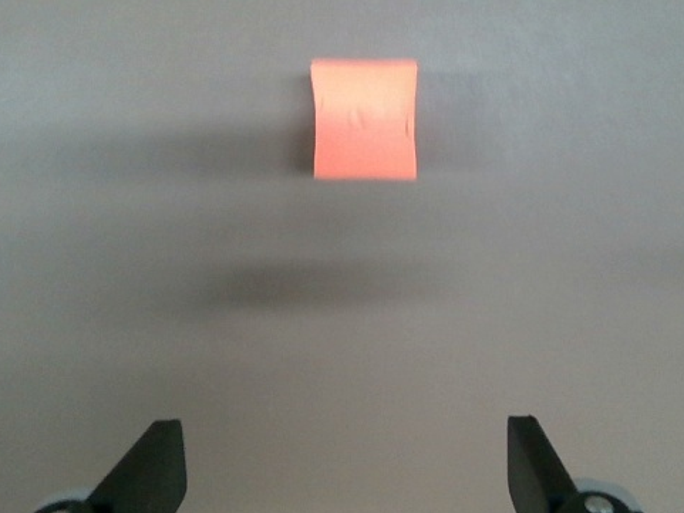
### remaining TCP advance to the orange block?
7.0 inches.

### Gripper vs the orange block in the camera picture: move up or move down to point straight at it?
Up.

